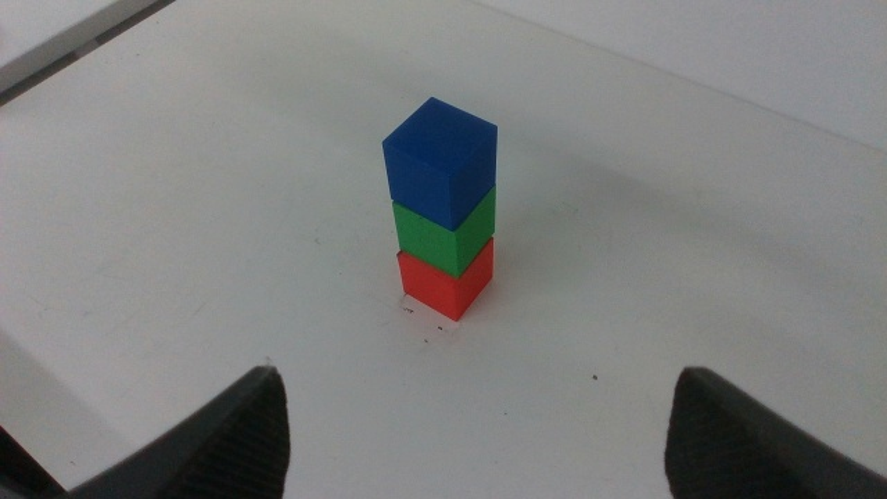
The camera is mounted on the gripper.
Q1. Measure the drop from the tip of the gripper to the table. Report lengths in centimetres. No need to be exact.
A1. 30 cm

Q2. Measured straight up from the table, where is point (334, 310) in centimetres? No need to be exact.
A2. 0 cm

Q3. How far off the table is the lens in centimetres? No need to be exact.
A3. 42 cm

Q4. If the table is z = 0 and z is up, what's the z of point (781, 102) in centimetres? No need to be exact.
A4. 2 cm

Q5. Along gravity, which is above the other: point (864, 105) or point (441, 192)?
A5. Point (441, 192)

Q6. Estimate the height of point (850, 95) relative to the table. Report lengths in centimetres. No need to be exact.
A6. 5 cm

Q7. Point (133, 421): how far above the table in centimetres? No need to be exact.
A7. 0 cm

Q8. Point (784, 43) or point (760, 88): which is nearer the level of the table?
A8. Point (760, 88)

